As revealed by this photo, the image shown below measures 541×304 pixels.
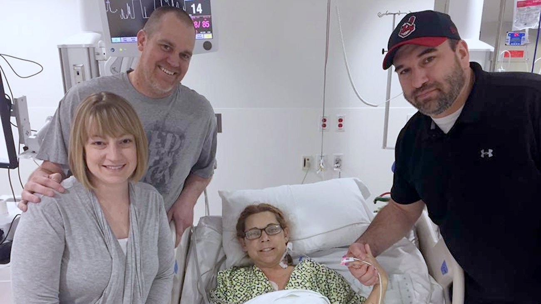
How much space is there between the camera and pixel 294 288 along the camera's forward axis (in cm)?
150

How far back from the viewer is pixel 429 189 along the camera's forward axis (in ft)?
4.31

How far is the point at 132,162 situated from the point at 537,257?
1269 millimetres

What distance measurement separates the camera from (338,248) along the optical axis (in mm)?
1901

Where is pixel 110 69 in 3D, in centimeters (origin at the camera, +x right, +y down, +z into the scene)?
(-79, -41, 184)

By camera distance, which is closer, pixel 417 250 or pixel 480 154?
pixel 480 154

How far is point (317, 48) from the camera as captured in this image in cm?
287

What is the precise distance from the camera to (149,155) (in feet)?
4.64

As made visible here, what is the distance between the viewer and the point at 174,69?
4.51ft

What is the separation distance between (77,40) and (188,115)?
763mm

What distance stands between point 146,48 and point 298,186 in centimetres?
107

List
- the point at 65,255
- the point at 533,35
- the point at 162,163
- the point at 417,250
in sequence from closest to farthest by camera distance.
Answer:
the point at 65,255, the point at 162,163, the point at 417,250, the point at 533,35

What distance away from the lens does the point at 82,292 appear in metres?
1.04

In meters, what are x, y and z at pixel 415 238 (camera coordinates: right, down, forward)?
(0.72, 0.42, 1.84)

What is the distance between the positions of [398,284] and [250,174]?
172cm

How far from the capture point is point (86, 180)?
1.03 m

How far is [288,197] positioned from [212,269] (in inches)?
21.5

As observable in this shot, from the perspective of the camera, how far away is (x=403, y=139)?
4.62 ft

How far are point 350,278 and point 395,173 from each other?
1.85 ft

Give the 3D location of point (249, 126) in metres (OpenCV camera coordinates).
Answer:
(-0.16, -0.21, 2.98)

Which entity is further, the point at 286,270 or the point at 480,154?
the point at 286,270

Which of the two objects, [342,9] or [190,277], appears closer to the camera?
[190,277]

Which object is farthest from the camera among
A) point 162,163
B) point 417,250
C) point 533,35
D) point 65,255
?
point 533,35
